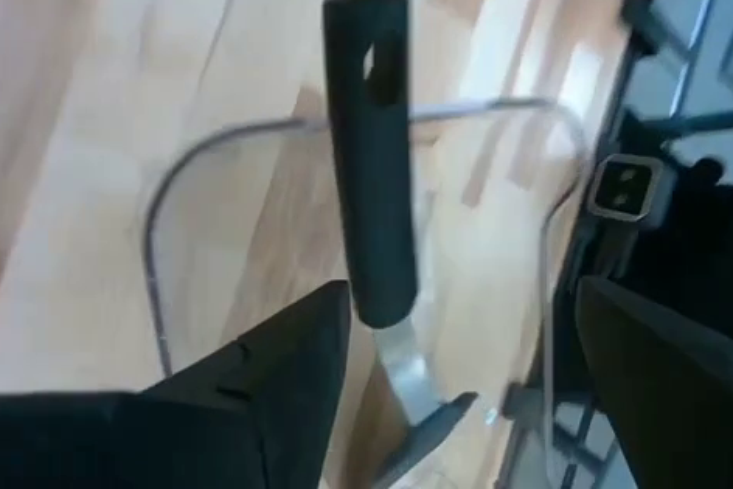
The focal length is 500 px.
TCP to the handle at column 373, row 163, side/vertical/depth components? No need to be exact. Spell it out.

left: two centimetres, up: two centimetres, forward: three centimetres

